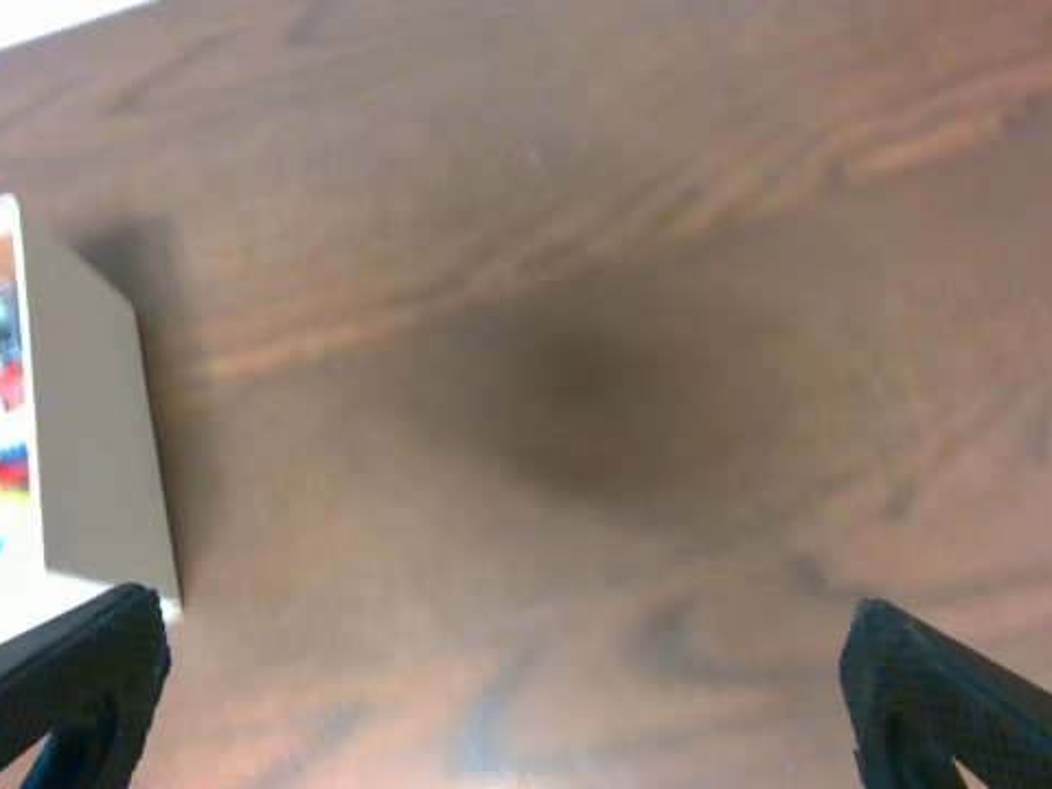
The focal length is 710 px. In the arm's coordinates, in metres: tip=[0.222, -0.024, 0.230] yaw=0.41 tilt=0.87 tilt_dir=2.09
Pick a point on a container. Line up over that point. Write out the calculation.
Container: at (95, 417)
Where the gripper would land: (564, 698)
Gap right in the image ≈ -0.207 m
Gap up in the image ≈ 0.115 m
Image right, in the arm's axes = (cos(yaw), sin(yaw)) = (cos(0.41), sin(0.41)) = (0.917, 0.399)
Image up, in the arm's axes = (-sin(yaw), cos(yaw)) = (-0.399, 0.917)
Move = gap right × image right + gap up × image up = -0.207 × (0.917, 0.399) + 0.115 × (-0.399, 0.917) = (-0.236, 0.023) m
Goal = tip + move = (0.222, -0.024) + (-0.236, 0.023) = (-0.014, -0.001) m
Length of the move = √((-0.236)² + 0.023²) = 0.237 m
Lined up before the move (within 0.02 m)? 0.237 ≥ 0.02, so no
